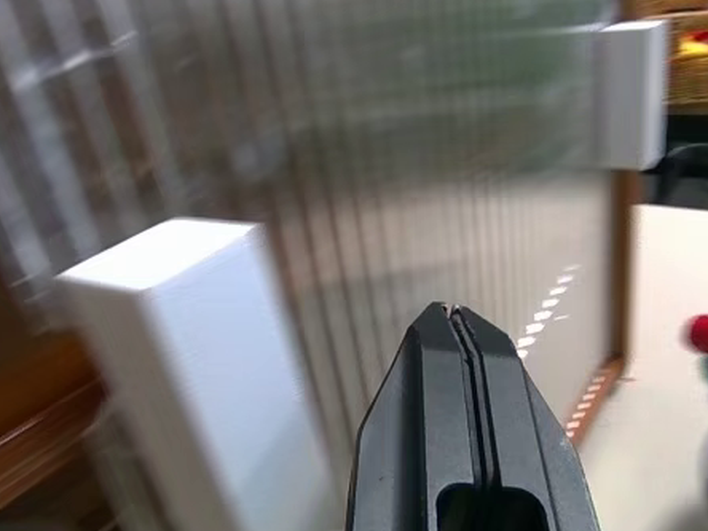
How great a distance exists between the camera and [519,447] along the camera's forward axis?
7.2 cm

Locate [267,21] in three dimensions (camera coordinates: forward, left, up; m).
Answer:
(0.117, 0.016, 0.044)

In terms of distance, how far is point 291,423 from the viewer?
0.090 m

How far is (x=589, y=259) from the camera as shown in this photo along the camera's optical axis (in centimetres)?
27.4

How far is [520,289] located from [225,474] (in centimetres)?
15.4

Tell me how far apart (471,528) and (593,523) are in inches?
0.53

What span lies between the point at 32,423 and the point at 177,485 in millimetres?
30

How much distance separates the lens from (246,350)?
8.6 cm

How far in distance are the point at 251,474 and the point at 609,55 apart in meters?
0.220

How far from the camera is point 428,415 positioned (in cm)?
7.5

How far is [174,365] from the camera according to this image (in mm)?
85

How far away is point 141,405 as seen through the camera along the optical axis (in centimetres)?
9.2

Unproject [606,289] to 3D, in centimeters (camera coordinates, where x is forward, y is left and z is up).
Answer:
(30.0, -12.4, -1.2)

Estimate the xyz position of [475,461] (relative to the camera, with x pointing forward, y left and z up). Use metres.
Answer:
(0.071, -0.014, -0.022)

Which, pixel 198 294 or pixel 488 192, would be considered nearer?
pixel 198 294

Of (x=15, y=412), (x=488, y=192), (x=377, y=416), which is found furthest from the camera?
(x=488, y=192)

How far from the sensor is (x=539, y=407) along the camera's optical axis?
0.078 m

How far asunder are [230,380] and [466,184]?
0.113 metres

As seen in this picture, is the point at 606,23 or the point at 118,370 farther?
the point at 606,23

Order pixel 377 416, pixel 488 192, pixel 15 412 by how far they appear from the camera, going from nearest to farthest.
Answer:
pixel 377 416 → pixel 15 412 → pixel 488 192

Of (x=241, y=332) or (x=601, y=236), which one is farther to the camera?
(x=601, y=236)

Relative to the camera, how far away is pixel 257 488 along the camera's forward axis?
9.3 centimetres
